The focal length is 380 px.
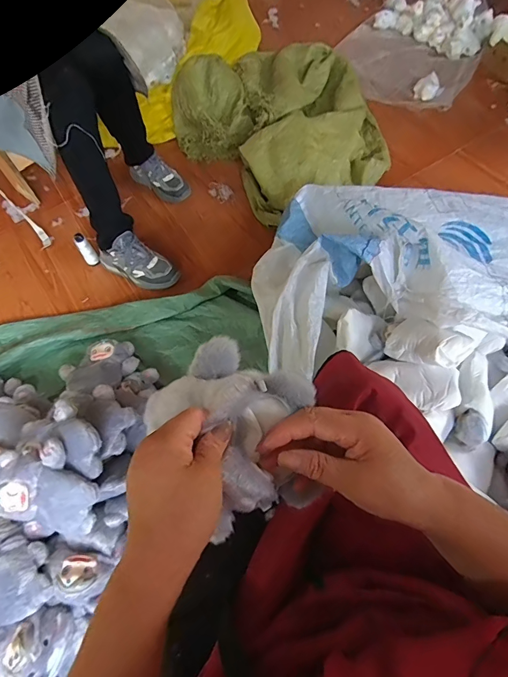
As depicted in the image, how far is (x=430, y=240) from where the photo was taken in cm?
73.3

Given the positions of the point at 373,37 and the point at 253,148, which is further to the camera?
the point at 373,37

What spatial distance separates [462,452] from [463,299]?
0.294 meters

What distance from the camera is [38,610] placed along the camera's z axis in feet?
2.031

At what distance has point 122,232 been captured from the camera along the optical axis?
3.354 ft

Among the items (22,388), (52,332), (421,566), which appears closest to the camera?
(421,566)

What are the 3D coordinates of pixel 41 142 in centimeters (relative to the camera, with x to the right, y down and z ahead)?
(-48.8, -44.9, 87.6)

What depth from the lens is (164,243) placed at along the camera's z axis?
1.178 metres

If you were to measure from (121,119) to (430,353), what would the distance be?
975 mm

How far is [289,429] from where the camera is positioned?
304mm

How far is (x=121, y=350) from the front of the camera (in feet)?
3.055

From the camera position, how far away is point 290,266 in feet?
2.673

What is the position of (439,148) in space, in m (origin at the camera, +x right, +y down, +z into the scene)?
(0.633, -0.650, 1.305)

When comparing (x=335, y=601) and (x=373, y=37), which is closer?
(x=335, y=601)

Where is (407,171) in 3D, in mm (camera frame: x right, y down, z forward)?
(499, -542, 1239)

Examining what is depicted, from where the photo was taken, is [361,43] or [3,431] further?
[361,43]

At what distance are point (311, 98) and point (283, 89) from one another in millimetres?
102

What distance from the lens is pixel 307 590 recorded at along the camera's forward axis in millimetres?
367

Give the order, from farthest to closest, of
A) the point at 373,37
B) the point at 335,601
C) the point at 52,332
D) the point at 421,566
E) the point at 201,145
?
the point at 373,37
the point at 201,145
the point at 52,332
the point at 421,566
the point at 335,601

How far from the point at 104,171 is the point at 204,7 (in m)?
0.977

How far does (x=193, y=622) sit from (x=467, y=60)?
1841 mm

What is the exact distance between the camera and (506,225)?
2.824ft

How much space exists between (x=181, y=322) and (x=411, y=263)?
588 millimetres
